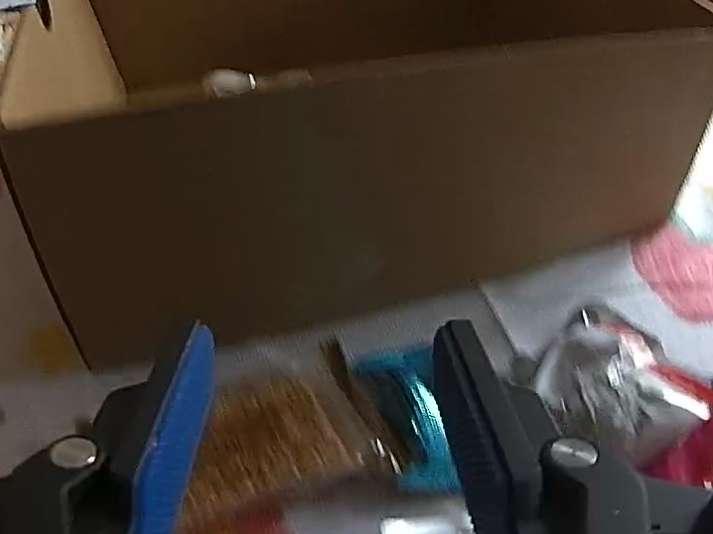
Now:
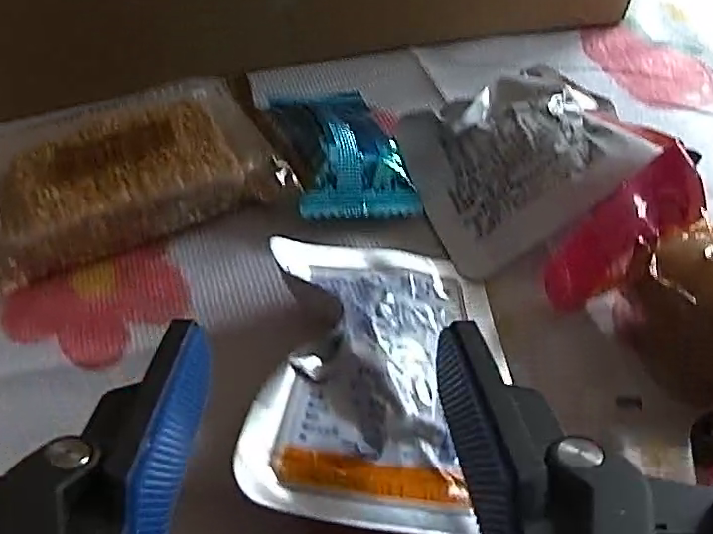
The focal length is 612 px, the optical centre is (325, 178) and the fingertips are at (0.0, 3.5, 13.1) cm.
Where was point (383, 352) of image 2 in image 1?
out of view
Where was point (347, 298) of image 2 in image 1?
out of view
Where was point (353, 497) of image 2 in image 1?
out of view
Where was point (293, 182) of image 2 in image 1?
[390, 460]
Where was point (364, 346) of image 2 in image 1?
out of view
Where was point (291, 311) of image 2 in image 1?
out of view
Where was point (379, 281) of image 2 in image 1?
out of view
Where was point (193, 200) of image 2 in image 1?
[307, 484]
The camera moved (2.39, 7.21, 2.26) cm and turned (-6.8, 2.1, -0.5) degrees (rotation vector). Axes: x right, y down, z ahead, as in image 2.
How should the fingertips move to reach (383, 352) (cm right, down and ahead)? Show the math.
Match in image 1: out of view, so can't triangulate
Estimated depth ~ 13.4 cm
Right of the camera = (x - centre x) * depth / focal length = (383 - 325) * 13.4 / 612 = 1.3 cm
Down from the camera = (y - centre y) * depth / focal length = (352 - 178) * 13.4 / 612 = 3.8 cm
From the fingertips = (right, down, depth) - fingertips = (1.3, 3.8, 13.4) - (0.0, 3.5, 13.1) = (1.3, 0.3, 0.3) cm
If I closed now, would that point be between the fingertips? yes
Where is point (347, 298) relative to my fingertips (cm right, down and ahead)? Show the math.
Match in image 1: out of view, so can't triangulate
Estimated depth ~ 14.5 cm
Right of the camera = (x - centre x) * depth / focal length = (347 - 325) * 14.5 / 612 = 0.5 cm
Down from the camera = (y - centre y) * depth / focal length = (298 - 178) * 14.5 / 612 = 2.8 cm
From the fingertips = (right, down, depth) - fingertips = (0.5, 2.8, 14.5) - (0.0, 3.5, 13.1) = (0.5, -0.7, 1.4) cm
If I closed now, would that point be between the fingertips? no
